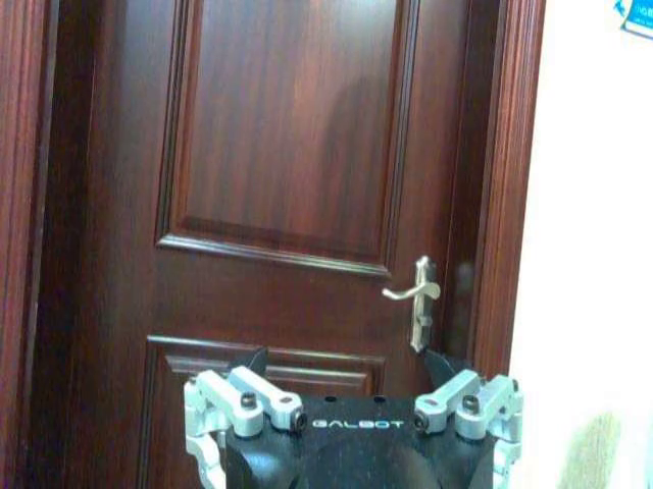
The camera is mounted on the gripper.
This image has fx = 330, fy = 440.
Estimate depth: the door @ (286,203). Answer 'none' if you can't see it. Answer: 587 mm
